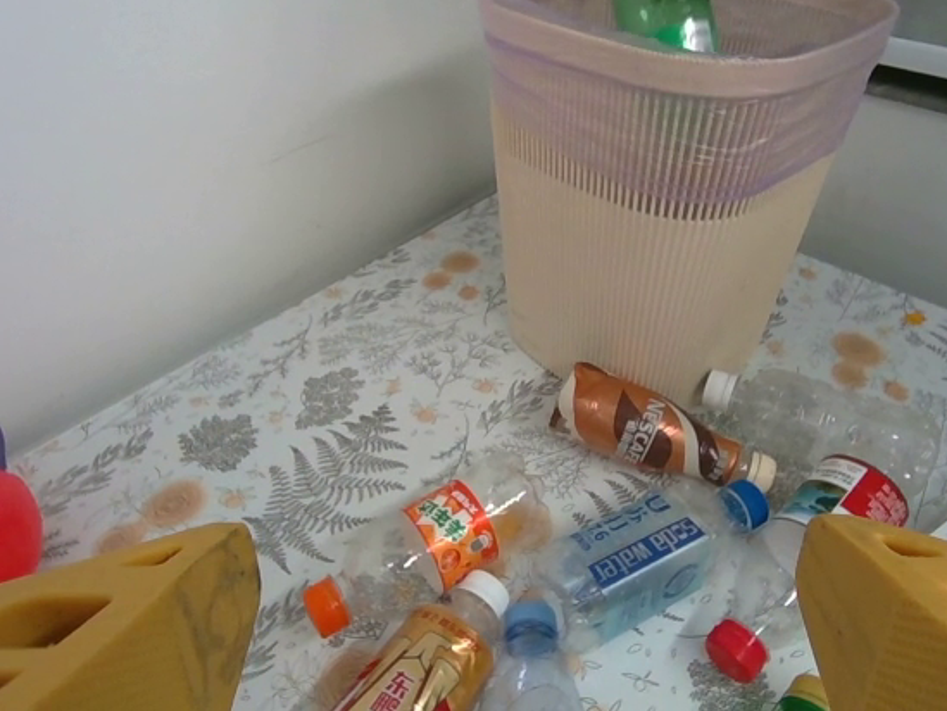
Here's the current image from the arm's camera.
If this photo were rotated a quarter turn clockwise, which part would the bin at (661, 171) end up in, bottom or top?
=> bottom
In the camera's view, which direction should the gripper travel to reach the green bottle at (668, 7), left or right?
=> right
